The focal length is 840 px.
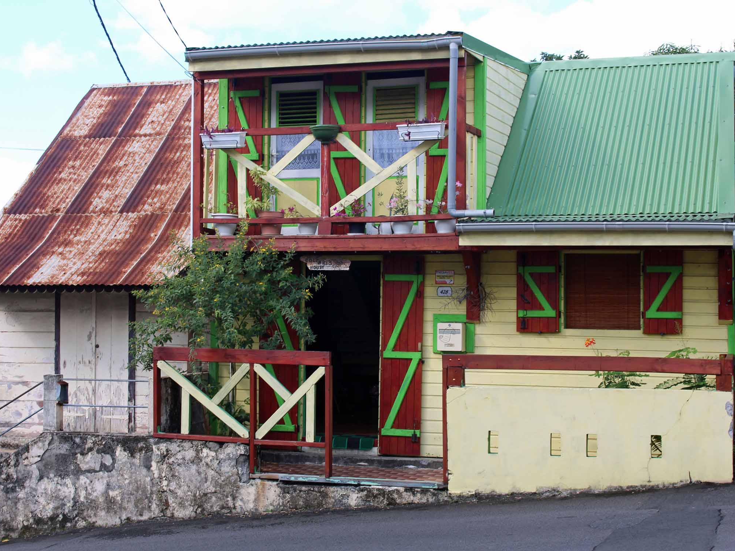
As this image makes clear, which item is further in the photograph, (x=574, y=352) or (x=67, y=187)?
(x=67, y=187)

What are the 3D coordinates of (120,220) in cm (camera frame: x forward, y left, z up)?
(1227, 360, 80)

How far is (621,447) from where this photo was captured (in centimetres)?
825

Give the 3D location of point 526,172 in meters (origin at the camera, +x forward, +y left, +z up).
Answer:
(10.53, -2.00, 1.29)

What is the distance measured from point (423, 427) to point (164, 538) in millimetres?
3313

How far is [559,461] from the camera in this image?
838 centimetres

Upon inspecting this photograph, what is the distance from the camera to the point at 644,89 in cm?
1136

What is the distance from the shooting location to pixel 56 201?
42.1 ft

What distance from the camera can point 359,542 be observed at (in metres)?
7.52

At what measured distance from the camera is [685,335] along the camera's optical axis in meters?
9.55

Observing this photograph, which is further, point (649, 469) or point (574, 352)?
point (574, 352)

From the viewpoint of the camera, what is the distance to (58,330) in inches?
468

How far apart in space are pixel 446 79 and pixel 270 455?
17.0ft

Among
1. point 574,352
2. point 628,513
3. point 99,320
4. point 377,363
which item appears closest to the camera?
point 628,513

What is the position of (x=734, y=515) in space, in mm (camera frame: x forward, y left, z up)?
(7190, -3152, -2060)

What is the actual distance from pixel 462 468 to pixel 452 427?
43 cm

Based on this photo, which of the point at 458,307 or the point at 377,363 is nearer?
the point at 458,307

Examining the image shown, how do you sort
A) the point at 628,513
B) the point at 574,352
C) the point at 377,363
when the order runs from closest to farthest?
the point at 628,513 → the point at 574,352 → the point at 377,363

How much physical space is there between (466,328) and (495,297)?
52 centimetres

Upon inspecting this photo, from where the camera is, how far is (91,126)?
46.2 feet

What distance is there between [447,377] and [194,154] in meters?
4.24

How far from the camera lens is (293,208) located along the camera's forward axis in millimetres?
10375

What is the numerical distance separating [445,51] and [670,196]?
3.10m
